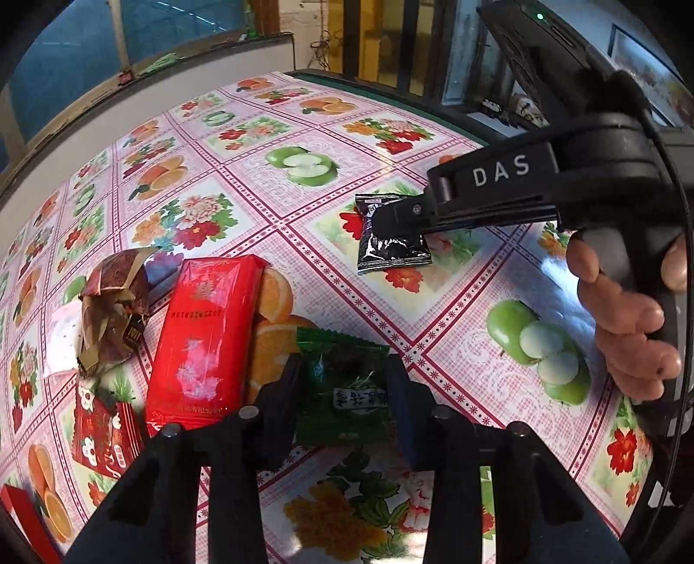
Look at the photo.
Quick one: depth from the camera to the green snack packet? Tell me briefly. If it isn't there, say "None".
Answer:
106 millimeters or so.
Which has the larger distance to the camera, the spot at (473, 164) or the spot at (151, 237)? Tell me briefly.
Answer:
The spot at (151, 237) is the more distant one.
